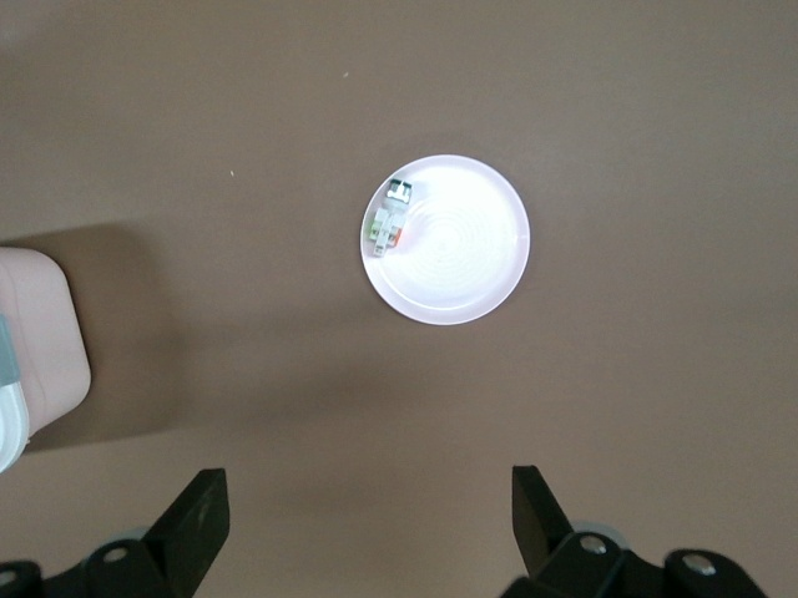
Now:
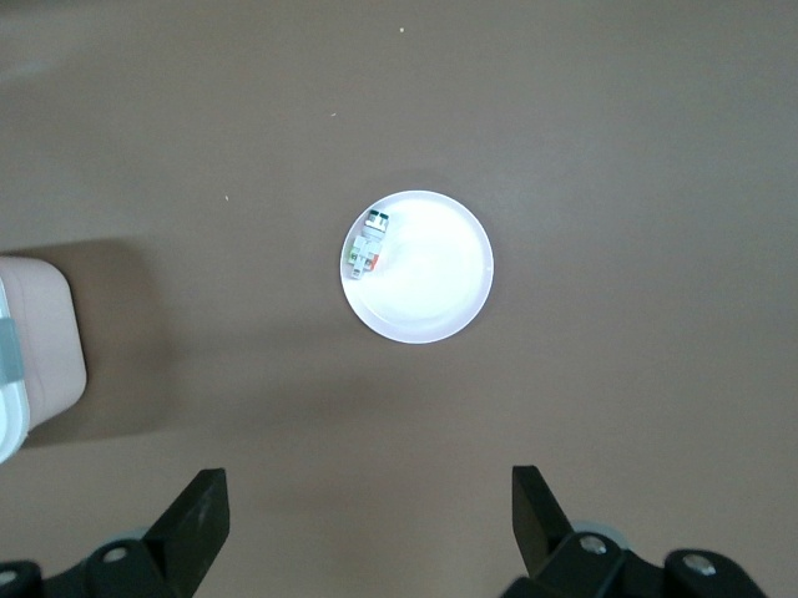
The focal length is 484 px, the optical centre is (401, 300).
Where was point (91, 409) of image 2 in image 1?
[98, 409]
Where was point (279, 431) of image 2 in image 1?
[301, 425]
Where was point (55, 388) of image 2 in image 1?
[56, 388]
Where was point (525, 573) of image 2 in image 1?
on the gripper
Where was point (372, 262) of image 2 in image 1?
[395, 237]
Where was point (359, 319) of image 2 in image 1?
[383, 300]
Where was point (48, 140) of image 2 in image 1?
[32, 117]
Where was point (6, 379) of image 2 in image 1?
[2, 381]
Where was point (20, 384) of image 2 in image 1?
[16, 386]
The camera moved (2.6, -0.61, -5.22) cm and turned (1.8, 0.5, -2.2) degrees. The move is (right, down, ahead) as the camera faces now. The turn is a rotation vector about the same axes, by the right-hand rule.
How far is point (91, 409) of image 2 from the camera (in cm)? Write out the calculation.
In image 1: (98, 409)
Lens distortion: small
Without the rotation = (98, 409) rotated by (-1.8, -0.5, 2.2) degrees = (86, 414)
Parallax in x = 86 − 91 = -5 px, too small to triangulate
Depth ≈ 63.2 cm
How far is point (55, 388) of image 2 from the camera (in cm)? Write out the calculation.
In image 1: (56, 388)
Lens distortion: small
Without the rotation = (56, 388) rotated by (-1.8, -0.5, 2.2) degrees = (44, 391)
Parallax in x = 44 − 55 = -11 px
Pixels from centre = 44 − 401 = -357 px
Depth = (focal length × move right − pixels from centre × move ahead) ÷ parallax = (484 × 2.6 − (-357) × (-5.22)) ÷ (-11) = (1258.4 − 1863.54) ÷ (-11) = -605.14 ÷ (-11) = 55.0 cm
